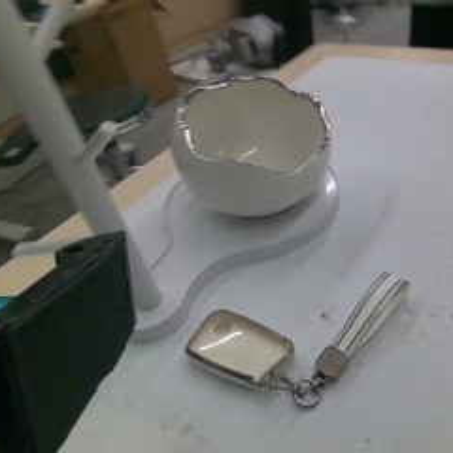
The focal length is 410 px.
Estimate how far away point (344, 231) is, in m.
0.357
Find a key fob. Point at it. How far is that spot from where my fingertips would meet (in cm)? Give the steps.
Where the fingertips would meet: at (324, 249), depth ~ 11.2 cm
Key fob: at (234, 346), depth ~ 26.2 cm
Ahead = object depth - fingertip depth = 26.2 - 11.2 = 15.0 cm
Right of the fingertips ~ -4.3 cm
Down from the fingertips ~ 7.1 cm
Total distance = sqrt(ahead**2 + right**2 + down**2) = sqrt(15.0**2 + (-4.3)**2 + 7.1**2) = 17.1 cm
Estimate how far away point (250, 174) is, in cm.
29.8
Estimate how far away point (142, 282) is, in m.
0.282
